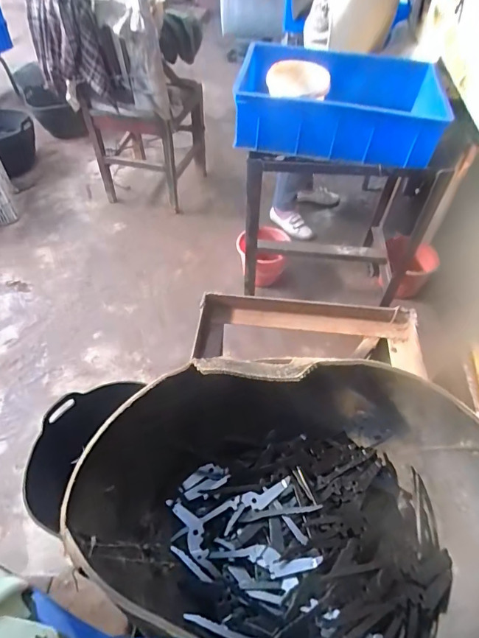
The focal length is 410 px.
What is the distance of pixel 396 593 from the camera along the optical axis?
41.6 centimetres

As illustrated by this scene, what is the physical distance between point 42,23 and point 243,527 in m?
1.734

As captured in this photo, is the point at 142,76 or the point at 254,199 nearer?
the point at 254,199

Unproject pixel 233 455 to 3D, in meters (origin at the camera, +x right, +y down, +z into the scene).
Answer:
(-0.007, 0.183, 0.550)

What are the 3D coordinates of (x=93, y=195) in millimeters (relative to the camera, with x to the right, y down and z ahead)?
(-800, -679, 2265)

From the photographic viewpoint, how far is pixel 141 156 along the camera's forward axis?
7.506ft

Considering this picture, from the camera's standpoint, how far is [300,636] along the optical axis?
0.395 metres

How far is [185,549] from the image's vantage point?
47.1cm

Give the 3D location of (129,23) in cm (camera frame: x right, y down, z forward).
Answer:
(-35.2, -94.6, 131.7)

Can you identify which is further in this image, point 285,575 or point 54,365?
point 54,365

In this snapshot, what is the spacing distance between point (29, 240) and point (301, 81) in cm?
154.1

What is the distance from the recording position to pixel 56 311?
1687 mm

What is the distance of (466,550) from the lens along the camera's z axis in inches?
17.54

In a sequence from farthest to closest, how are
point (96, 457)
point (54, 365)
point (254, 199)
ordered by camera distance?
point (54, 365)
point (254, 199)
point (96, 457)

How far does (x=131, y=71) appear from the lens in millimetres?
1523

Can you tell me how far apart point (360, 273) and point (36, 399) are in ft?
4.299

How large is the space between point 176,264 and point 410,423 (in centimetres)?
149.0

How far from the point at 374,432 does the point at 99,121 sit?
2.037 m

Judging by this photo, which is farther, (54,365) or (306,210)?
(306,210)

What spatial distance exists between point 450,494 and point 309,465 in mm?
165

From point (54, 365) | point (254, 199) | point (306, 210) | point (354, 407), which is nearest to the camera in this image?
point (354, 407)

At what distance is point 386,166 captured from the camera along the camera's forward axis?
106.6 cm

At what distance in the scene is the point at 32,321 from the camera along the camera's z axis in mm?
1646
